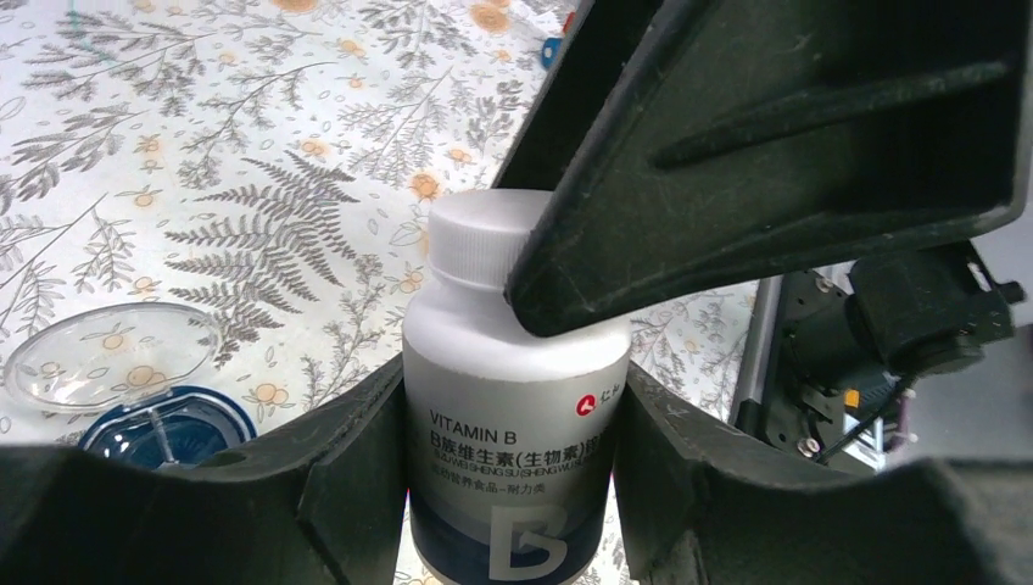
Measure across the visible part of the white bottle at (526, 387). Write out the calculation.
Physical span ≈ 4.5 cm
Edges: (406, 387), (621, 387)
Apparent span = 621 - 406 = 215 px
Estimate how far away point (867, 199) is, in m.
0.09
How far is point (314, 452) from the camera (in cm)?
7.8
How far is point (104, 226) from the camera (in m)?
0.29
